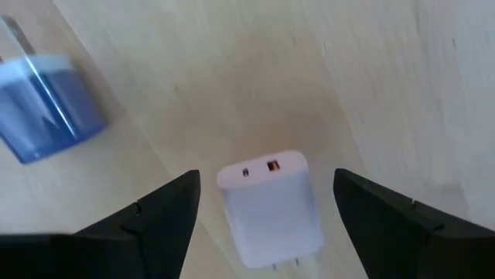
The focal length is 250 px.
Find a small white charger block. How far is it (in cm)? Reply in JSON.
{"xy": [270, 205], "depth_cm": 10.8}
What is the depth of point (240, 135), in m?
0.13
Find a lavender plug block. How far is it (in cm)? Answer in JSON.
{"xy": [46, 108], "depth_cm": 9.1}
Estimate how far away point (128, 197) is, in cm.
13.1
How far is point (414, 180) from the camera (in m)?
0.14
